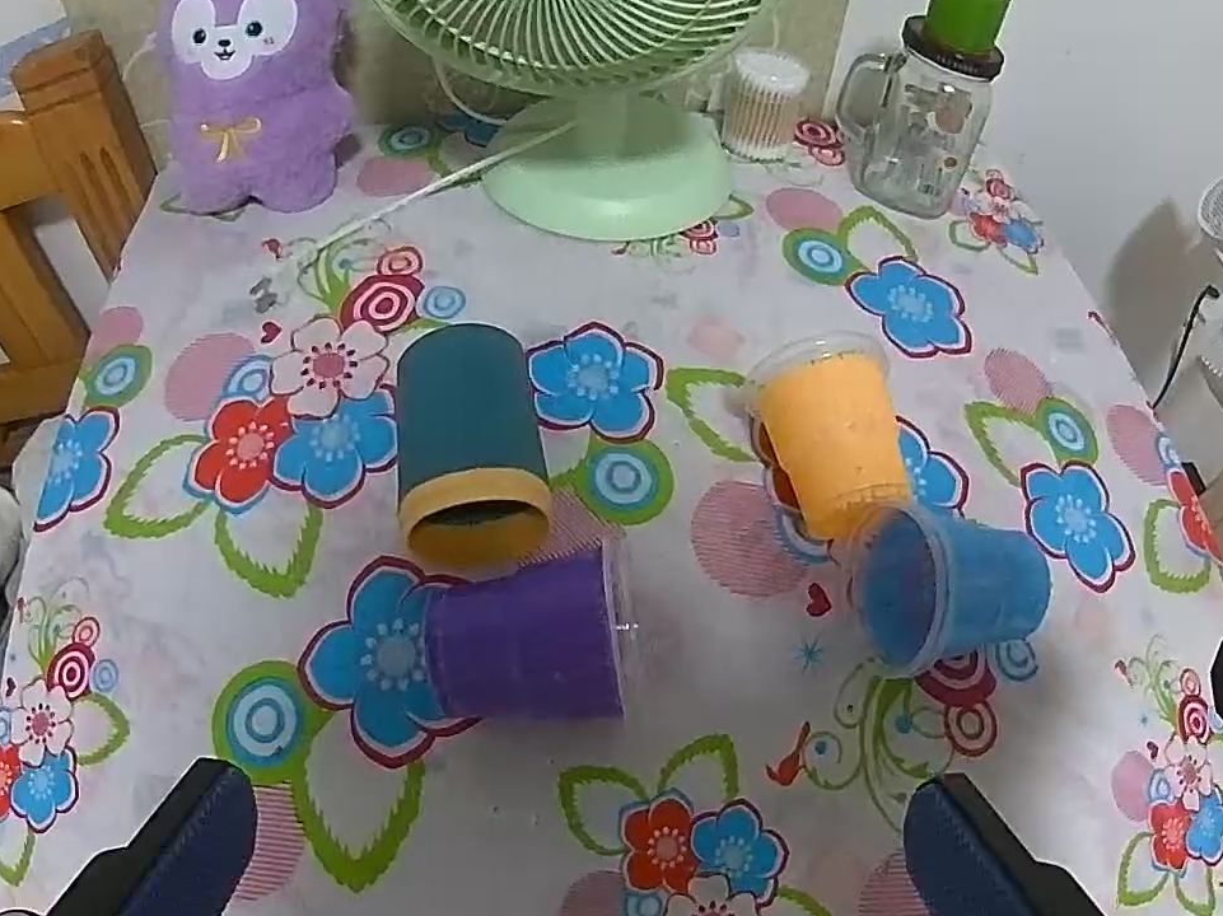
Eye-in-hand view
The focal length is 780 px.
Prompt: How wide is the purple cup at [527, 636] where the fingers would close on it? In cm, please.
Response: 7.5

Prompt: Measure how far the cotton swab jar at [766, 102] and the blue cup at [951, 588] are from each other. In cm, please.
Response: 39.2

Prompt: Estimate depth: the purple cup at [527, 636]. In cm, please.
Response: 28.3

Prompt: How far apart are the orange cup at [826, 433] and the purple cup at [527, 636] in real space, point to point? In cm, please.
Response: 16.7

